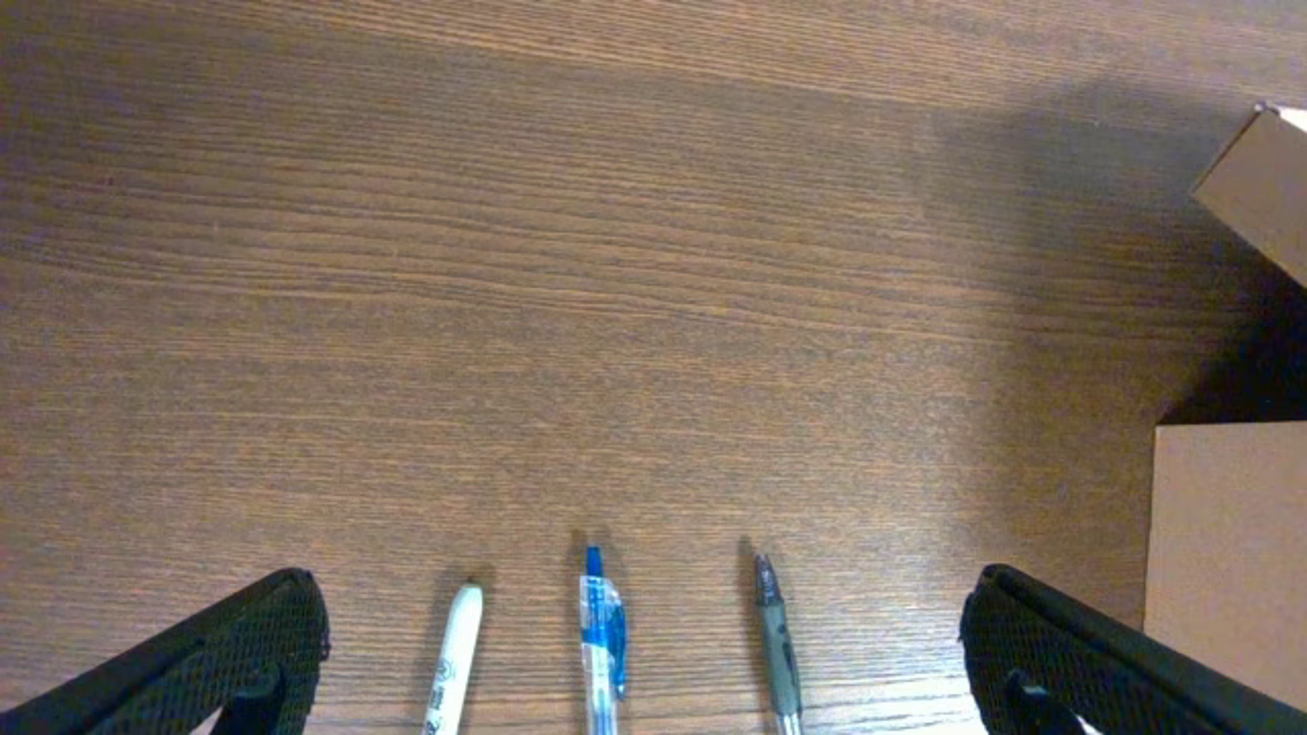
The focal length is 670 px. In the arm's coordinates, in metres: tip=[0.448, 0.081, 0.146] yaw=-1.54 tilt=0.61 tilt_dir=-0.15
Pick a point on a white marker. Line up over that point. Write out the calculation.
White marker: pixel (464, 611)
Where the gripper would land: (599, 517)
Offset right in the picture ≈ -0.046 m
Offset up in the picture ≈ -0.033 m
Picture right, in the arm's axes = (cos(yaw), sin(yaw)) = (cos(-1.54), sin(-1.54)) = (0.031, -1.000)
Picture up, in the arm's axes = (-sin(yaw), cos(yaw)) = (1.000, 0.031)
Move = offset right × picture right + offset up × picture up = -0.046 × (0.031, -1.000) + (-0.033) × (1.000, 0.031) = (-0.034, 0.045) m
Target = tip + move = (0.448, 0.081) + (-0.034, 0.045) = (0.414, 0.126) m
Distance to move = √((-0.034)² + 0.045²) = 0.056 m
Already lined up (within 0.02 m)? 0.056 ≥ 0.02, so no
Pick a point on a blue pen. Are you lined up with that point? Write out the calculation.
Blue pen: pixel (601, 603)
Where the gripper would land: (599, 517)
Offset right in the picture ≈ 0.001 m
Offset up in the picture ≈ -0.029 m
Picture right, in the arm's axes = (cos(yaw), sin(yaw)) = (cos(-1.54), sin(-1.54)) = (0.031, -1.000)
Picture up, in the arm's axes = (-sin(yaw), cos(yaw)) = (1.000, 0.031)
Move = offset right × picture right + offset up × picture up = 0.001 × (0.031, -1.000) + (-0.029) × (1.000, 0.031) = (-0.029, -0.002) m
Target = tip + move = (0.448, 0.081) + (-0.029, -0.002) = (0.419, 0.079) m
Distance to move = √((-0.029)² + (-0.002)²) = 0.029 m
Lined up (within 0.02 m)? 0.029 ≥ 0.02, so no
